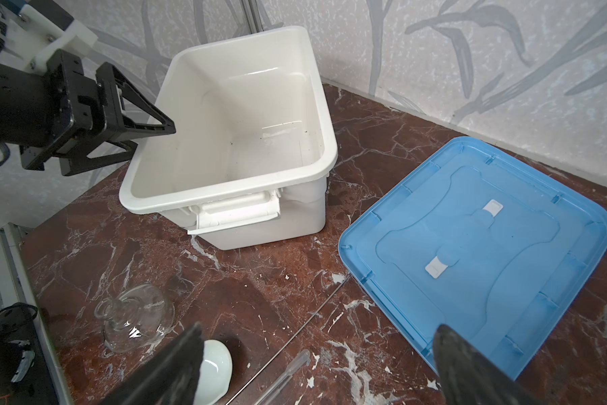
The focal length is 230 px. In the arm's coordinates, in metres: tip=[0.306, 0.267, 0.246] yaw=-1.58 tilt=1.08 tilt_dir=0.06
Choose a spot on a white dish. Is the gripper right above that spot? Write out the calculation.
White dish: at (212, 388)
Where the gripper would land: (338, 360)
Gap right in the image ≈ -0.155 m
Gap up in the image ≈ -0.025 m
Image right, in the arm's axes = (cos(yaw), sin(yaw)) = (cos(-1.58), sin(-1.58)) = (-0.009, -1.000)
Image up, in the arm's axes = (-sin(yaw), cos(yaw)) = (1.000, -0.009)
Move = gap right * image right + gap up * image up = -0.155 * (-0.009, -1.000) + (-0.025) * (1.000, -0.009) = (-0.024, 0.155) m
Goal = tip + move = (0.306, 0.267) + (-0.024, 0.155) = (0.282, 0.422) m
Length of the move = sqrt((-0.024)^2 + 0.155^2) = 0.157 m
Lined up (within 0.02 m)? 0.157 >= 0.02, so no
